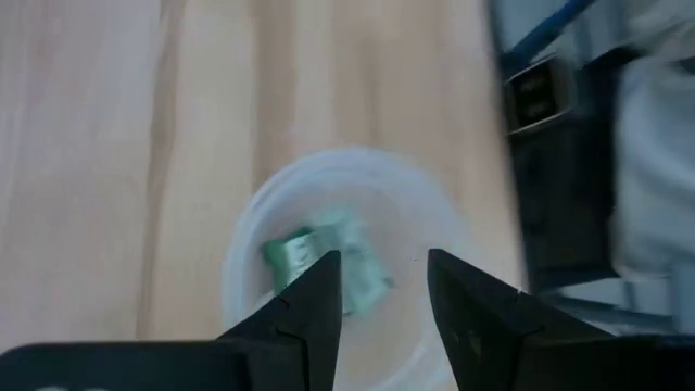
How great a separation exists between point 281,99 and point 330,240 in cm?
8.2

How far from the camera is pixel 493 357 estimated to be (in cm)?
6.7

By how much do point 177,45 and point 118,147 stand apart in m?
0.060

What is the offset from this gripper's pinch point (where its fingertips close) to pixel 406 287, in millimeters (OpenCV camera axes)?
(22, 32, 92)

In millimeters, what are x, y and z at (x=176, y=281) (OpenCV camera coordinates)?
(-77, 37, 154)

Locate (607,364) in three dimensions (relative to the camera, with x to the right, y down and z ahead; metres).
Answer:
(0.030, 0.020, 0.041)

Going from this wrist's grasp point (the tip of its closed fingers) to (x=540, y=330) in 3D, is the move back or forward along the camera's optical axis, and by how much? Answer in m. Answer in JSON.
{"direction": "back", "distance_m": 0.051}

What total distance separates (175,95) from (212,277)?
0.090 meters

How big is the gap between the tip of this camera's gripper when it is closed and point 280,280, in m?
0.073

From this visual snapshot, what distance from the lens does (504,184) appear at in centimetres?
25.1

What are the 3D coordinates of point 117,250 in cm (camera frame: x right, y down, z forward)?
(-9.8, 2.2, 14.7)

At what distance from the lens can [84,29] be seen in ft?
0.521

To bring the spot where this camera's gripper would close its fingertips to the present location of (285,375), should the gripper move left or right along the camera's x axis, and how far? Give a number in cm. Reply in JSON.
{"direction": "left", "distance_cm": 1.9}

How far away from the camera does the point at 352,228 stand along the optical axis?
187 mm

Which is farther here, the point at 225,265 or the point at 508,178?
the point at 508,178

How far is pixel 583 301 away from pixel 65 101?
33.9cm

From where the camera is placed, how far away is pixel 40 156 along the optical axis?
142 millimetres

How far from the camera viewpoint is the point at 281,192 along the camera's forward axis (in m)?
0.181

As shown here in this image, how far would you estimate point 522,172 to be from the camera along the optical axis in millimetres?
257

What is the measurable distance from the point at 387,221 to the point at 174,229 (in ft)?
0.364

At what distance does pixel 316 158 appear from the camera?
0.638 ft

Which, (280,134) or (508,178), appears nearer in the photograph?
(280,134)

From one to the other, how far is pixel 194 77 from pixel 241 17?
0.153 feet

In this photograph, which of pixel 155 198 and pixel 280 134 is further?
pixel 280 134

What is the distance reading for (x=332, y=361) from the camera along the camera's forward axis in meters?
0.083

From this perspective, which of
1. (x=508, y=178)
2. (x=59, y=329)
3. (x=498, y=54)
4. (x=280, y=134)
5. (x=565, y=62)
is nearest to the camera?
(x=59, y=329)

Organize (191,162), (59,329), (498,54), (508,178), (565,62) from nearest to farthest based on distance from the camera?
(59,329) → (191,162) → (565,62) → (508,178) → (498,54)
